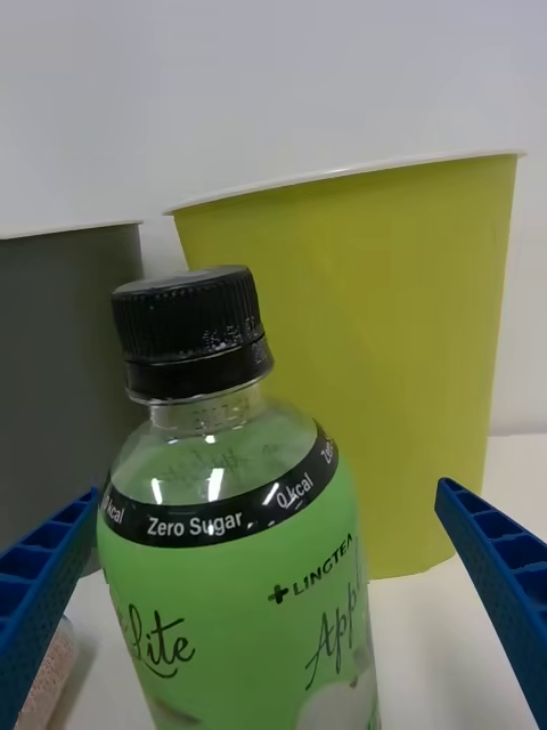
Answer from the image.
Q: distance camera the green-labelled bottle at x=234, y=536
Give it in centimetres. Round it. Just the number.
A: 8
Q: Which is nearest the camera out of the spot at x=288, y=172 and the spot at x=243, y=408?
A: spot at x=243, y=408
Q: Let me know the depth of the spot at x=188, y=56. Give it in centimetres. Round it. Just the number.
A: 34
Q: How far away does the spot at x=148, y=671 sit from the point where this was shot? Give it in centimetres. Round it. Just the number.
A: 9
Q: Report the point-to-point distance between the spot at x=288, y=172 and the green-labelled bottle at x=234, y=536. Give it in centimetres. Round it. Just the number.
A: 33
Q: What's the z-distance of the spot at x=78, y=185 from the camera? Give it in centimetres. Round it. Just the number.
A: 38
